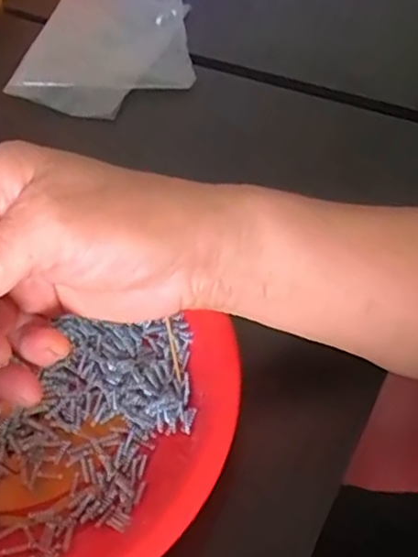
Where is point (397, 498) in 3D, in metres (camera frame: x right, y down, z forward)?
(0.153, 0.179, 0.523)

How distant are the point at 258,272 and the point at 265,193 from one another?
0.112 ft

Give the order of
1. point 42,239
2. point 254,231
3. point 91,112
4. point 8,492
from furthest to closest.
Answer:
point 91,112 → point 8,492 → point 254,231 → point 42,239

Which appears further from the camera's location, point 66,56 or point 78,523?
point 66,56

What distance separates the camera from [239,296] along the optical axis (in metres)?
0.272

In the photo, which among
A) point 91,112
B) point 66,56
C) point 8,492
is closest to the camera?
point 8,492

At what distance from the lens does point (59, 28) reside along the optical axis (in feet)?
1.848

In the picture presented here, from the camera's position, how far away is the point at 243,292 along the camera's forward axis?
27.2 centimetres

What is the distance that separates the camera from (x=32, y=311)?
0.273 meters

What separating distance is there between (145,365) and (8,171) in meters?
0.137

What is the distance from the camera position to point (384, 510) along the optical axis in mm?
523

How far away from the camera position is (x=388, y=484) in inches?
43.87

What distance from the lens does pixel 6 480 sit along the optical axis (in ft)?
0.958

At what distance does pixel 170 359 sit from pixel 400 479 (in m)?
0.909

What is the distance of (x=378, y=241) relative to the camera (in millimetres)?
288

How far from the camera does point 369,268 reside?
282 mm

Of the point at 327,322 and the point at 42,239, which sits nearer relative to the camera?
the point at 42,239

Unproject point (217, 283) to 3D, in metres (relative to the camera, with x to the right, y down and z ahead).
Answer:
(0.004, 0.002, 0.264)

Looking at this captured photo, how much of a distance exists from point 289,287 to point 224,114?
0.334 metres

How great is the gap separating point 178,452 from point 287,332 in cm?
7.6

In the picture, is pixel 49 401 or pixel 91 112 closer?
pixel 49 401

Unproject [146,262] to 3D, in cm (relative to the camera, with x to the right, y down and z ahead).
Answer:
(-2.4, -0.6, 23.5)

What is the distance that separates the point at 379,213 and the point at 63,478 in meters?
0.193
